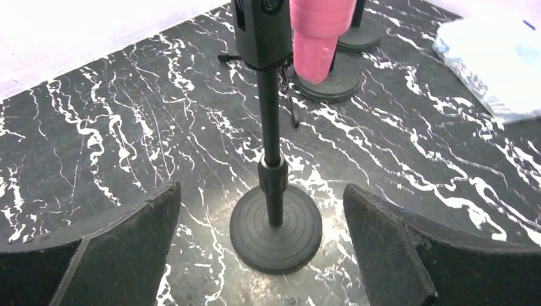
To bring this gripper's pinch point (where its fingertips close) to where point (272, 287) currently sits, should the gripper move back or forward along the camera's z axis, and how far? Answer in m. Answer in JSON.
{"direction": "forward", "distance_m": 0.147}

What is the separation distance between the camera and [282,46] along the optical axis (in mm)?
119

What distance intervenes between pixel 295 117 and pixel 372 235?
1.054 feet

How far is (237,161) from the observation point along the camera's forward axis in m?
0.389

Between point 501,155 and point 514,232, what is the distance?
0.363 feet

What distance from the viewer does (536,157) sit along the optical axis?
0.369m

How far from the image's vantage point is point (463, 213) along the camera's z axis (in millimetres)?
332

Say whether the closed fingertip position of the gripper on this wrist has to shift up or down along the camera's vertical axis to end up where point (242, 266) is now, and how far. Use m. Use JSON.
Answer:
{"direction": "down", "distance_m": 0.107}

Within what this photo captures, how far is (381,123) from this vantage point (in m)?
0.414

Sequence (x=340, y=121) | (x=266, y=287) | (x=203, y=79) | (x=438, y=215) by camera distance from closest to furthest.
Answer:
(x=266, y=287) < (x=438, y=215) < (x=340, y=121) < (x=203, y=79)

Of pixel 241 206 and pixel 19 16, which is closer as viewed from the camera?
pixel 241 206

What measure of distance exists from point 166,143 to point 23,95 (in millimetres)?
307

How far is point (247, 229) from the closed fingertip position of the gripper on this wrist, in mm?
182

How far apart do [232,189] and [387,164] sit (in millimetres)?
212

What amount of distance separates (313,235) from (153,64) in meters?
0.427

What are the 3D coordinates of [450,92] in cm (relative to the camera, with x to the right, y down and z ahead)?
(30.0, -10.2, 44.3)

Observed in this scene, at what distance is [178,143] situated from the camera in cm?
41.1

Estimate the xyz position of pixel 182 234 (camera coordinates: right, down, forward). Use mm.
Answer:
(-101, 96, 334)

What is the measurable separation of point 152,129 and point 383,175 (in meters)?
0.346

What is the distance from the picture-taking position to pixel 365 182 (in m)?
0.361

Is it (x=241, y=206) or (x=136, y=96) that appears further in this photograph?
(x=136, y=96)

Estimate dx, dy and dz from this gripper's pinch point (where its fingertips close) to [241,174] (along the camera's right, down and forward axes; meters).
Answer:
(-0.030, 0.008, 0.228)

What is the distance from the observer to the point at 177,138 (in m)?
0.417

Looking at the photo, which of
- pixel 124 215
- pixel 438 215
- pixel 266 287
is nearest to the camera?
pixel 124 215

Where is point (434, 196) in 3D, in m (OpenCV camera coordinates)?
(0.214, 0.052, 0.345)

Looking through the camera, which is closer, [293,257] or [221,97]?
[293,257]

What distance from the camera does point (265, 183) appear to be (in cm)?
22.1
